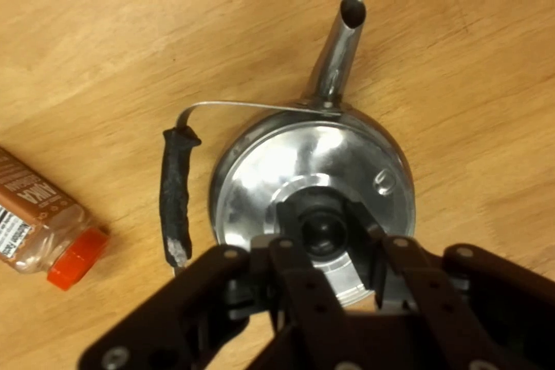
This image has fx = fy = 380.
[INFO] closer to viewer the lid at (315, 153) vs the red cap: the lid
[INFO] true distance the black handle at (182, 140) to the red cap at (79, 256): 4 inches
